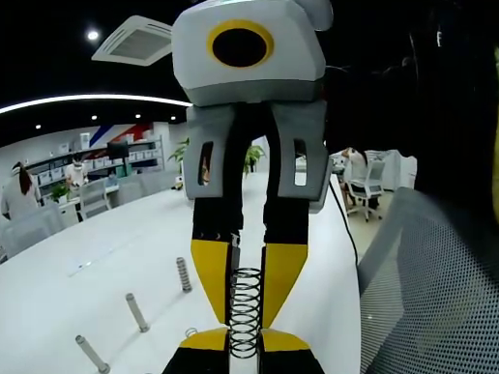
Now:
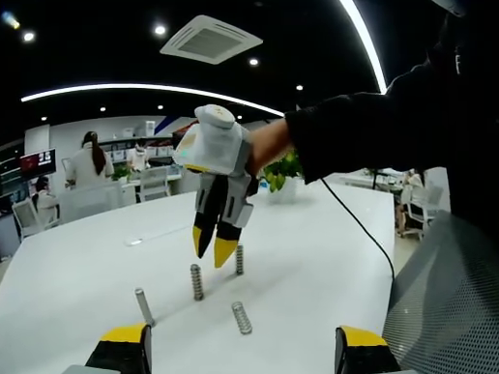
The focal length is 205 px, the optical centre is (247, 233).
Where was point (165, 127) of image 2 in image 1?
[100, 137]
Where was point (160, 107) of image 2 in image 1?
[93, 118]
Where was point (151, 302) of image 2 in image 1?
[99, 343]
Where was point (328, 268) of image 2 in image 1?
hidden
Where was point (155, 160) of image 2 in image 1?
[93, 174]
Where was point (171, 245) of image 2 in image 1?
[111, 268]
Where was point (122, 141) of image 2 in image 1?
[59, 158]
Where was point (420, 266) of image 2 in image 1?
[384, 248]
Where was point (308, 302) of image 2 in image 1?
hidden
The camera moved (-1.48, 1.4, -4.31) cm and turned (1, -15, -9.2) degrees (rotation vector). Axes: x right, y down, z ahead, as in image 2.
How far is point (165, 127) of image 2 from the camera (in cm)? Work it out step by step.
Same point in image 1: (100, 137)
Lens distortion: too large to triangulate
Depth by eye ≈ 550.3 cm
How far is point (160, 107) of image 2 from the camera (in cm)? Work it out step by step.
Same point in image 1: (93, 118)
Lens distortion: too large to triangulate
Depth by eye ≈ 485.8 cm
